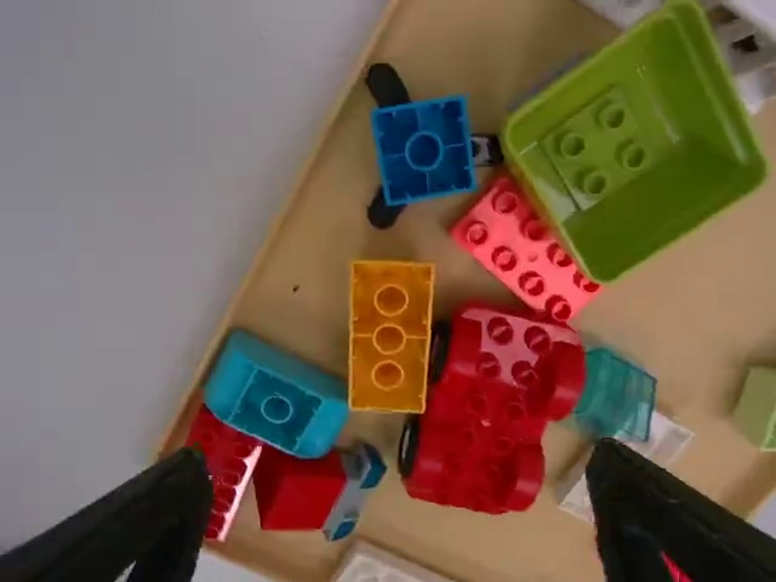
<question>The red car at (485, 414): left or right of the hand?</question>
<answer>Going by the photo, right.</answer>
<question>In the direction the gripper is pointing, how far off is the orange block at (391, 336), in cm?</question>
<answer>About 9.8 cm.</answer>
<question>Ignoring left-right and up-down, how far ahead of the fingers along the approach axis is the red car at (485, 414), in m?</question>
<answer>Estimated 0.090 m.</answer>
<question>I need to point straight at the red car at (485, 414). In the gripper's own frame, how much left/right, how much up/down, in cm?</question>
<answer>The sideways and vertical offset from the gripper's axis to the red car at (485, 414) is 3.7 cm to the right and 6.2 cm down.</answer>
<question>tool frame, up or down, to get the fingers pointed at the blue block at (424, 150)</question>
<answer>In the tool frame, pointing straight at the blue block at (424, 150) requires the gripper to move up.</answer>
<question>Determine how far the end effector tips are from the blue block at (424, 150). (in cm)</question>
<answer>About 11.4 cm.</answer>
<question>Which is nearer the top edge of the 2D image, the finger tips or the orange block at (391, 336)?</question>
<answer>The orange block at (391, 336) is closer to the top edge than the finger tips.</answer>
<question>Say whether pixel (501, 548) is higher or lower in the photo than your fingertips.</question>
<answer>Pixel (501, 548) is lower in the photo.</answer>
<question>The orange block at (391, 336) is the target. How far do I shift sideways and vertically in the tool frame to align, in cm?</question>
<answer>Move 0.4 cm to the left and 2.8 cm down.</answer>
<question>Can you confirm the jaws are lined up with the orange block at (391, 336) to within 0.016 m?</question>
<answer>no</answer>
